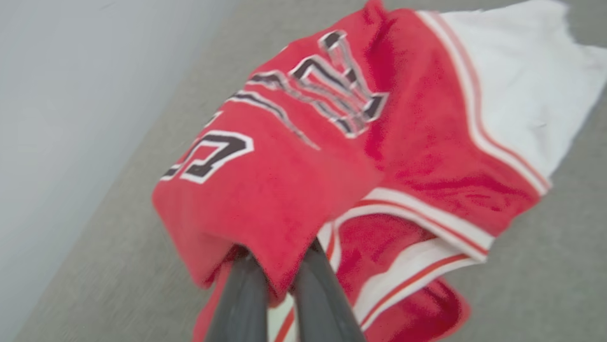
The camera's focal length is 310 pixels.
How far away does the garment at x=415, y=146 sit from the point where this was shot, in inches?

8.2in

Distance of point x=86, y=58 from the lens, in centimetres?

31.0cm

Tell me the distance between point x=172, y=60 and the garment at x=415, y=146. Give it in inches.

13.8in

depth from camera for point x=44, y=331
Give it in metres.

0.234m

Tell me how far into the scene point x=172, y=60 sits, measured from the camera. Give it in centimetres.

41.2cm

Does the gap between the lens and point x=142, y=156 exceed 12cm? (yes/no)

yes

